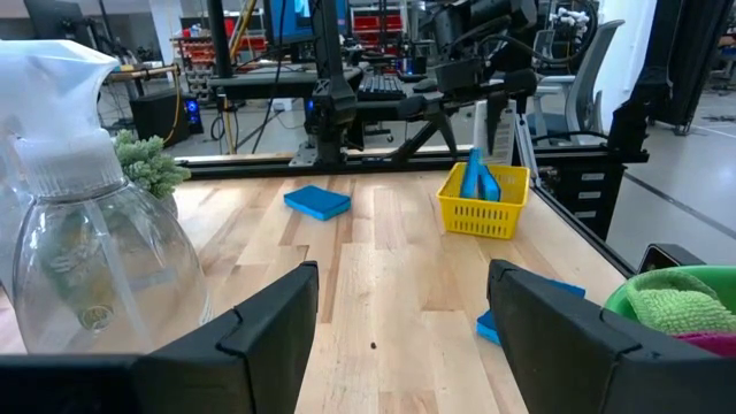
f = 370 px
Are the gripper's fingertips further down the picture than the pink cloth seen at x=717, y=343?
No
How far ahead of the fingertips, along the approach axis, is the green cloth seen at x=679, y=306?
Roughly 29 millimeters
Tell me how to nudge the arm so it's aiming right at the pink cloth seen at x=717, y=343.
Right by 118 millimeters, down by 38 millimeters
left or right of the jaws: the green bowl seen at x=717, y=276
Right
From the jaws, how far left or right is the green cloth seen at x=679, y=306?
Right by 113 millimeters
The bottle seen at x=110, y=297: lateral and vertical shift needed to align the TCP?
Left by 127 millimeters, down by 37 millimeters
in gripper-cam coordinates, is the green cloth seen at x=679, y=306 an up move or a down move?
Down
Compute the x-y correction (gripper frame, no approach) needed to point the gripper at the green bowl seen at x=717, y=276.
Right by 170 millimeters, down by 43 millimeters
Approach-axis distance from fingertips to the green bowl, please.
Roughly 73 millimeters
